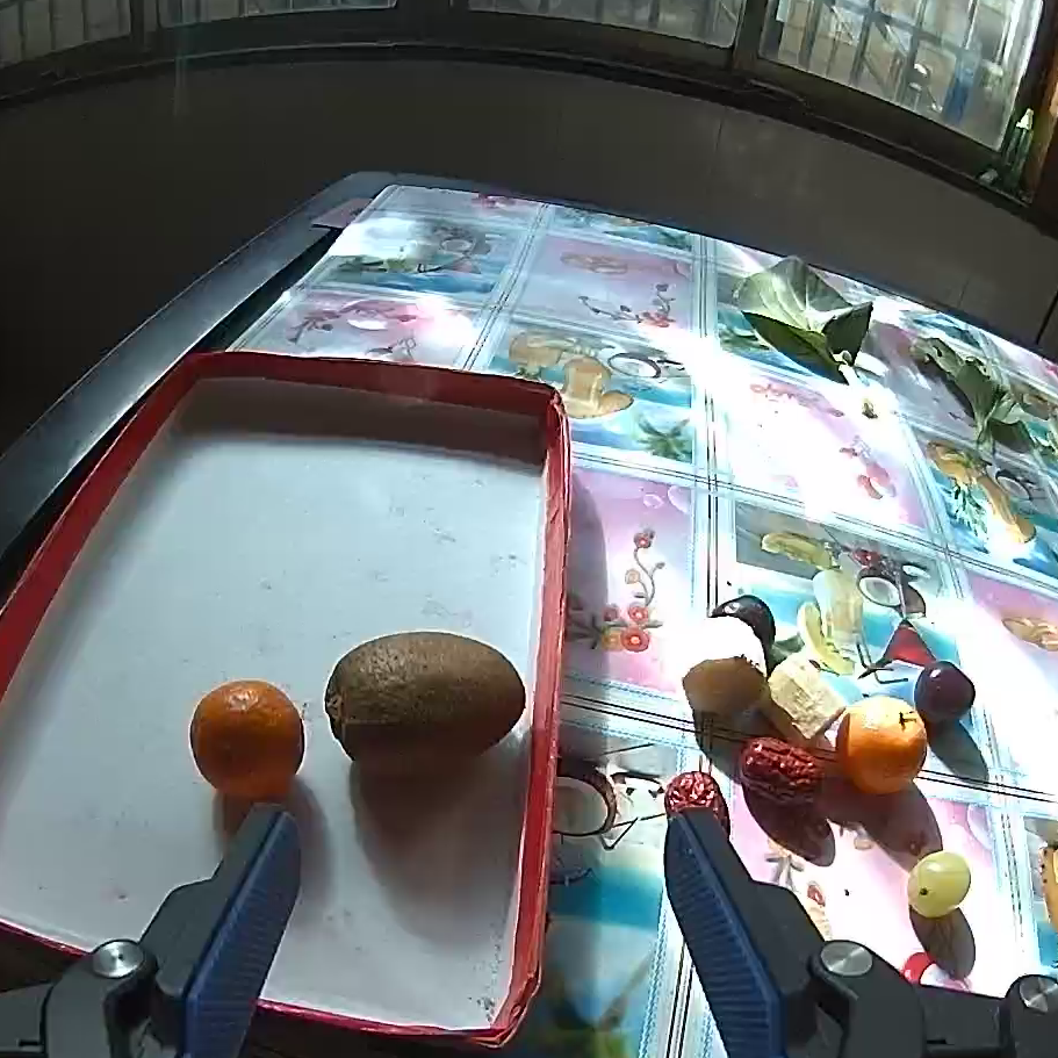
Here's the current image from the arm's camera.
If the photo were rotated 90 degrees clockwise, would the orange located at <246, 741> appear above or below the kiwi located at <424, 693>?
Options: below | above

above

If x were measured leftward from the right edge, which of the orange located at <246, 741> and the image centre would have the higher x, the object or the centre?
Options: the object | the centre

the object

